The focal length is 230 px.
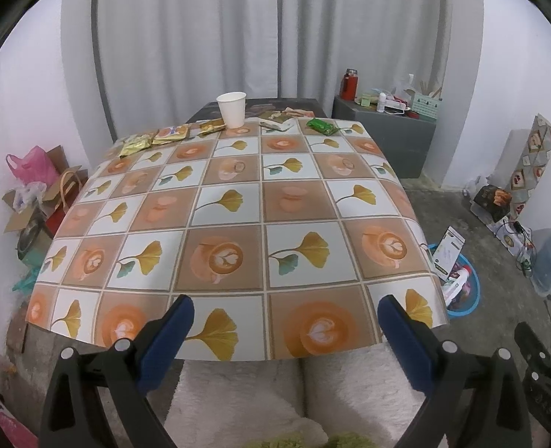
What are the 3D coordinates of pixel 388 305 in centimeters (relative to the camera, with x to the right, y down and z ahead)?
(5.3, 3.8, 9.2)

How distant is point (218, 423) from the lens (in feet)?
0.560

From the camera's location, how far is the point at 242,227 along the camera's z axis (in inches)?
11.15

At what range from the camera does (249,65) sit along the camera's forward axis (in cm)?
91.4

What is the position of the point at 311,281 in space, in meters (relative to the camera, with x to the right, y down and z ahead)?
(0.037, 0.058, 0.226)

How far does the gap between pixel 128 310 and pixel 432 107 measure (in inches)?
58.57

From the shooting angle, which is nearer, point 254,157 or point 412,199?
point 254,157

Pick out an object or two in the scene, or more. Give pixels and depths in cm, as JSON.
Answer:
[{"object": "white fluffy seat", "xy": [283, 394], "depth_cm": 21.2}, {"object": "white paper cup", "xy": [231, 109], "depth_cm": 49.3}, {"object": "table", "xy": [245, 208], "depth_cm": 31.0}]

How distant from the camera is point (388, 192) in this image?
0.336 metres

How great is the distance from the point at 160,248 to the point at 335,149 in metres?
0.370

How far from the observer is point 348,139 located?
48.2 centimetres

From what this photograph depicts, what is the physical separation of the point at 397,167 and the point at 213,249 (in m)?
1.241

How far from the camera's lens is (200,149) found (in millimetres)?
461

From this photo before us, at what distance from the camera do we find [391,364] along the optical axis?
8.42 inches

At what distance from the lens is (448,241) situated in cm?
52.6

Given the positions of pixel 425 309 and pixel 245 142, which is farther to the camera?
pixel 245 142

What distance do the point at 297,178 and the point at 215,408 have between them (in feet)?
1.131

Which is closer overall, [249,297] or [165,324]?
[165,324]
